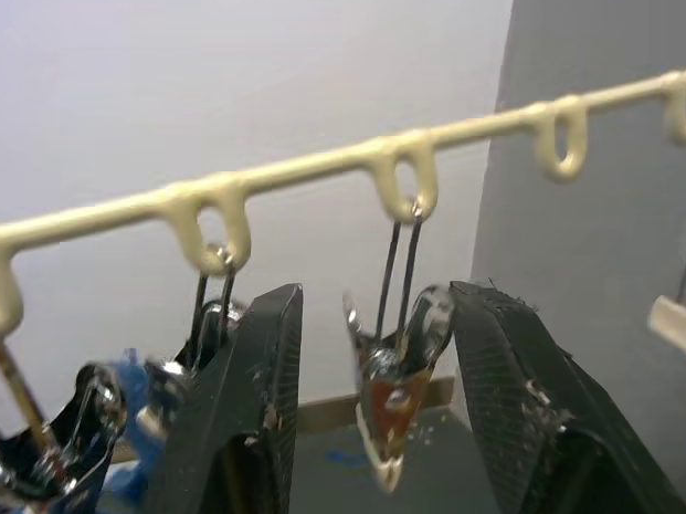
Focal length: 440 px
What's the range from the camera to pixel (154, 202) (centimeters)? 9.4
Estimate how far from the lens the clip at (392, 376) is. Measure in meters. 0.103
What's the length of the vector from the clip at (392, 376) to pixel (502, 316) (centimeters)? 3.3
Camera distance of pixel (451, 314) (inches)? 3.3
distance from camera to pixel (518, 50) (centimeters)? 78.1
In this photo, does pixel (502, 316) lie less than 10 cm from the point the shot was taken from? yep
